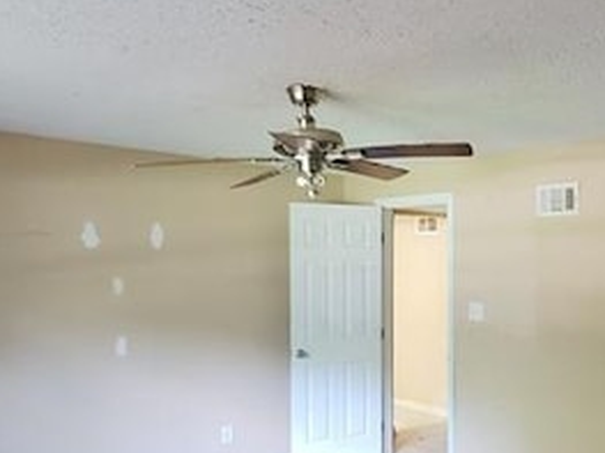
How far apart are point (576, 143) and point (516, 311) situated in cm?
109

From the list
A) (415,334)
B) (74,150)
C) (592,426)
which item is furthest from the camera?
(415,334)

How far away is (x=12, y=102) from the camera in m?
3.06

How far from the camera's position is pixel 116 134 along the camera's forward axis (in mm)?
3741

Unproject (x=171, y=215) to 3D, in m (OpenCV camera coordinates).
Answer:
(-0.79, -0.05, 4.27)

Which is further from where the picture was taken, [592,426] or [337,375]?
[337,375]

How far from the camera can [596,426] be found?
3.17 m

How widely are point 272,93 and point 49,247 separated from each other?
1.89 m

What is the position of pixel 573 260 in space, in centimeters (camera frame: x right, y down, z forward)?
(157, 19, 334)

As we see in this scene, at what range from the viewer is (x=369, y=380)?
15.5ft

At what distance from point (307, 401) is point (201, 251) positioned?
1332 mm

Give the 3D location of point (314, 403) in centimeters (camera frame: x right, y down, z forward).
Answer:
(10, 134, 459)

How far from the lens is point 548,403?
3.46m

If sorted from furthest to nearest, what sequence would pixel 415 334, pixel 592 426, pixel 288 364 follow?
pixel 415 334 → pixel 288 364 → pixel 592 426

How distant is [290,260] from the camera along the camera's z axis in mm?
4680

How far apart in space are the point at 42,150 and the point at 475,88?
2540mm

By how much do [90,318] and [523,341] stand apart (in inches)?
103

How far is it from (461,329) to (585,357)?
96 centimetres

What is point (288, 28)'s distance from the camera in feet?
6.32

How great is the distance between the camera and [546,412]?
3464mm

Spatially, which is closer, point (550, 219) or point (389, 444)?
point (550, 219)

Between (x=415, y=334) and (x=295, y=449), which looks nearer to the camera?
(x=295, y=449)

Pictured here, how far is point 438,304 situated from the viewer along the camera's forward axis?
19.8ft
